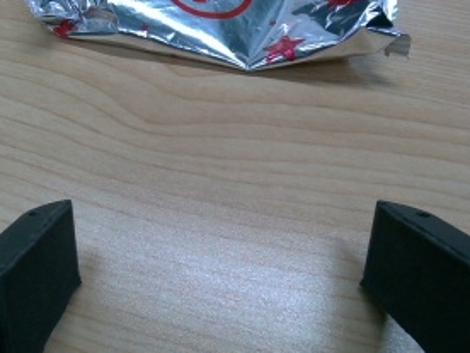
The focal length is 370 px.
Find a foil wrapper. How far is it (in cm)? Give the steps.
Location: (246, 33)
Edges: (55, 33), (401, 33)
Size in the image = 401 - 55 = 346 px
True size ≈ 12.6 cm
Depth = focal length × true size / size in the image = 370 × 12.6 / 346 = 13.5 cm
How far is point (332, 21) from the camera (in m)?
0.127
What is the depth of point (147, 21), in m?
0.140
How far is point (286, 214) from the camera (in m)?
0.111
